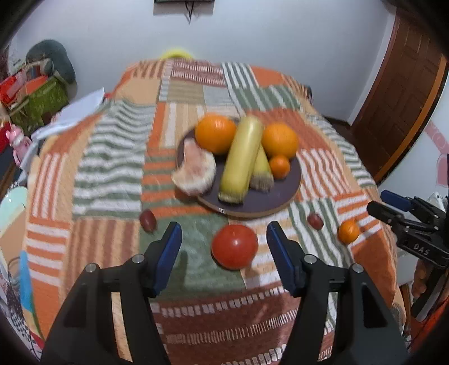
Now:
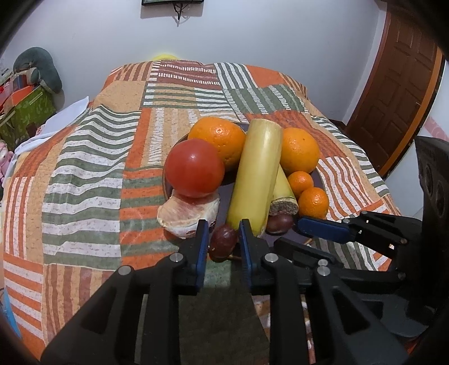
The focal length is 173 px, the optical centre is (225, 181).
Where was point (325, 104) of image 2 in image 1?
[330, 103]
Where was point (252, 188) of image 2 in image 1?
[237, 163]
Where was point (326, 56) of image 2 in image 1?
[333, 57]
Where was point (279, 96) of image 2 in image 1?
[278, 95]
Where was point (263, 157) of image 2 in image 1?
[246, 143]
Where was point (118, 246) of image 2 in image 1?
[139, 203]
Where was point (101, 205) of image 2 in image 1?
[128, 174]
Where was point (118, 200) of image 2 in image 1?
[141, 171]
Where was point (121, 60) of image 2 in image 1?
[134, 53]
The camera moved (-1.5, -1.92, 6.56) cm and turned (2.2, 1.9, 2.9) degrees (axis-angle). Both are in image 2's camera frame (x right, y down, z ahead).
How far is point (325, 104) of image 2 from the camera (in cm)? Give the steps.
Same point in image 1: (330, 103)
Lens distortion: too large to triangulate
Depth by eye ≈ 156.0 cm
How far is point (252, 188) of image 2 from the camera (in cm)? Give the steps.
Same point in image 1: (237, 163)
Lens distortion: small
With the camera's turn undone = (237, 163) rotated by (-2.2, -1.9, -2.9) degrees = (230, 169)
Disparity in x = 230 − 252 = -22 px
Pixels from centre = 230 − 225 = 5 px
Depth = (focal length × move right − pixels from centre × move ahead) ÷ disparity = (173 × (-1.5) − 5 × 6.56) ÷ (-22) = (-259.5 − 32.8) ÷ (-22) = -292.3 ÷ (-22) = 13.3 cm
